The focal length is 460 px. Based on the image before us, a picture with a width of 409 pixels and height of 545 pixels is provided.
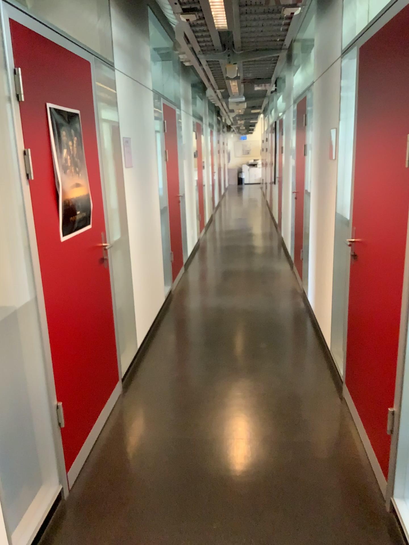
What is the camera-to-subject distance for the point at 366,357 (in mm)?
2275

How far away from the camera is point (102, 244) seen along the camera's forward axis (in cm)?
294

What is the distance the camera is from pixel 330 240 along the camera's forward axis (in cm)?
346

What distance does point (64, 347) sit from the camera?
219 cm

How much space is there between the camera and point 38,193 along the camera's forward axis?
1.95 metres

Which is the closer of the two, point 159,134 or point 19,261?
point 19,261

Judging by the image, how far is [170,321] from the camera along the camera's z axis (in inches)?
173

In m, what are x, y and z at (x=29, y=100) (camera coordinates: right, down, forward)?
(-0.71, -0.68, 1.87)

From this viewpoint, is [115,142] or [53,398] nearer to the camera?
[53,398]

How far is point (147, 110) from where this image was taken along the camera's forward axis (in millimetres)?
4078

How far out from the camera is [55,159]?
210cm

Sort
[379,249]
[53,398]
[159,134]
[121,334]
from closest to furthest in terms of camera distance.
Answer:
[53,398] < [379,249] < [121,334] < [159,134]

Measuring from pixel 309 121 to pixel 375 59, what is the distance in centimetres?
230

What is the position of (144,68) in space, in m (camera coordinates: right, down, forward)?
(-0.51, -1.72, 3.93)

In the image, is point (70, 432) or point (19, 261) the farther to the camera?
point (70, 432)

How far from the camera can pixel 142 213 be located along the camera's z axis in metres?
4.00

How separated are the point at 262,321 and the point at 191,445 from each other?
1.95 meters

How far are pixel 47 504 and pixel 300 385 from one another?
1.76 meters

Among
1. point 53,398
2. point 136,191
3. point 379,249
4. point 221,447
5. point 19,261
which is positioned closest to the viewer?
point 19,261

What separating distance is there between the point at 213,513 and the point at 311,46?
144 inches

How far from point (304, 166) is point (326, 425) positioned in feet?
9.02

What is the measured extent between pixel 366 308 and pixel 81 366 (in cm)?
151

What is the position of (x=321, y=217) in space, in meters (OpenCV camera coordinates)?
(1.00, -0.42, 3.86)
